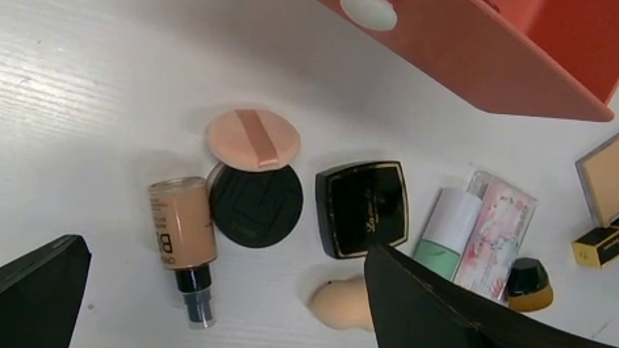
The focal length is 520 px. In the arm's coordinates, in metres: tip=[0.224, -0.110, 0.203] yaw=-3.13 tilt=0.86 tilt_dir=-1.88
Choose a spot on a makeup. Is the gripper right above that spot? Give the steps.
Makeup: at (256, 205)
Spot straight below the gripper: (131, 195)
Gap right in the picture ≈ 0.075 m
Gap up in the picture ≈ -0.006 m
Picture right, in the arm's axes = (cos(yaw), sin(yaw)) = (cos(-3.13), sin(-3.13)) = (-1.000, -0.012)
Picture up, in the arm's axes = (-sin(yaw), cos(yaw)) = (0.012, -1.000)
Move = gap right * picture right + gap up * picture up = 0.075 * (-1.000, -0.012) + (-0.006) * (0.012, -1.000) = (-0.075, 0.005) m
New position = tip + move = (0.224, -0.110) + (-0.075, 0.005) = (0.149, -0.105) m
Length of the move = sqrt((-0.075)^2 + 0.005^2) = 0.075 m
Lined up (within 0.02 m)? 0.075 >= 0.02, so no
